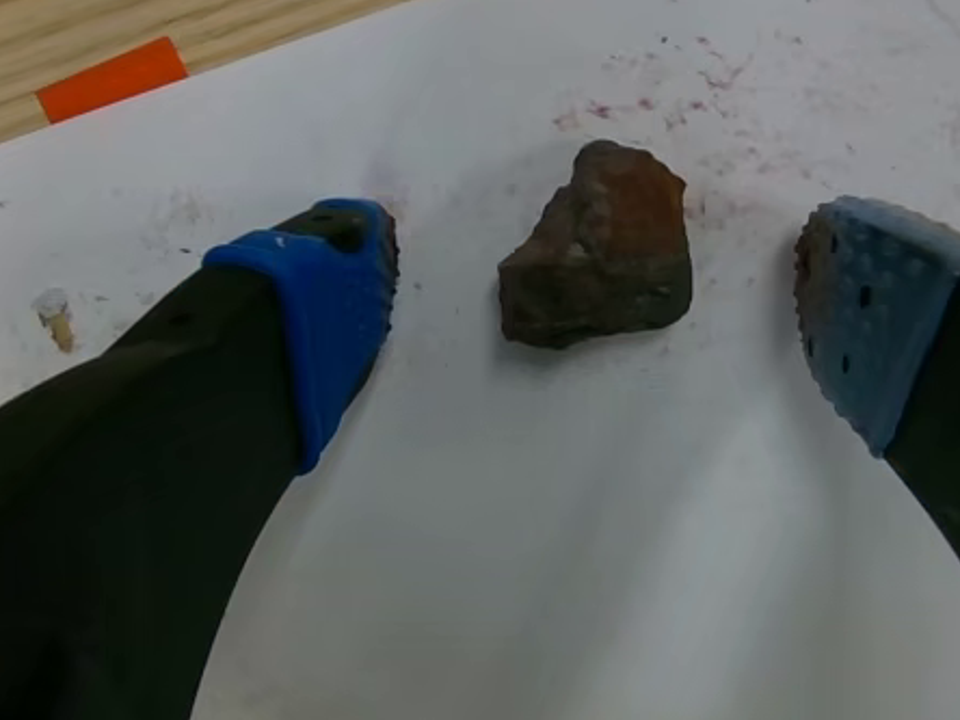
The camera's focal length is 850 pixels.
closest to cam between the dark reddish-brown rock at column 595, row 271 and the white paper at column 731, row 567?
The dark reddish-brown rock is nearer the lens.
